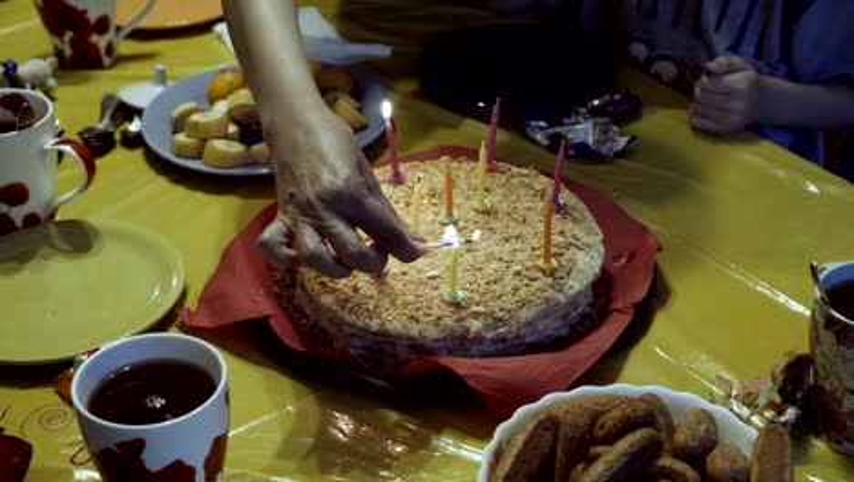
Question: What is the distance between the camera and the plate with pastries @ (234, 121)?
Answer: The depth is 136.0 centimetres.

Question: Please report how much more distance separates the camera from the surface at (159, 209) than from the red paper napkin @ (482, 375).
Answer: I'd say 22.2 centimetres.

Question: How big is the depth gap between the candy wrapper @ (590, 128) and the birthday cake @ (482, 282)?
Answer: by 25.5 centimetres

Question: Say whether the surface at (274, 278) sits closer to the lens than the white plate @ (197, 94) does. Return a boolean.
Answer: True

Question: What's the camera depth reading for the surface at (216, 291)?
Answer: Estimated at 117.0 centimetres.

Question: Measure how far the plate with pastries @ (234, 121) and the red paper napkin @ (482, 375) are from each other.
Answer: 41.0 centimetres

